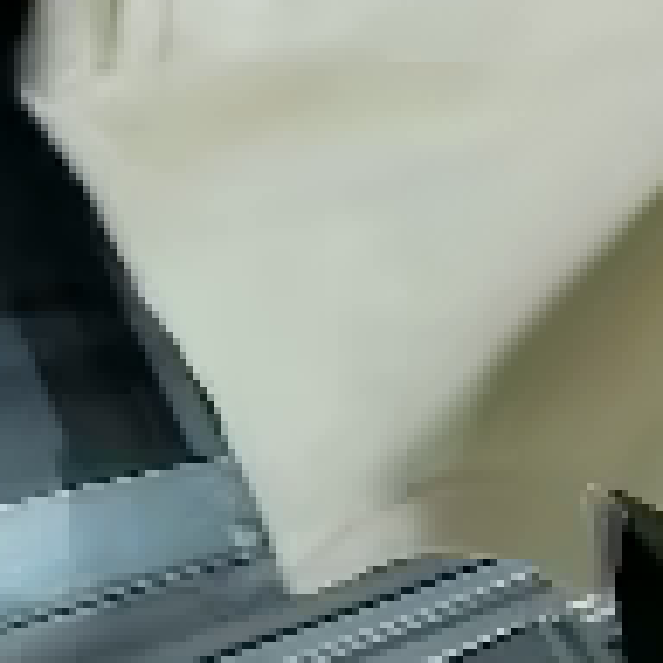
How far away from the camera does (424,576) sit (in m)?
0.418

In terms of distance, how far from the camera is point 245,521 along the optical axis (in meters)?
0.331

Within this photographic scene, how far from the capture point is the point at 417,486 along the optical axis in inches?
13.89

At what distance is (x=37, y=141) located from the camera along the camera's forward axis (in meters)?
0.200

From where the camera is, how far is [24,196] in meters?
0.207

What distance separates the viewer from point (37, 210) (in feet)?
0.690
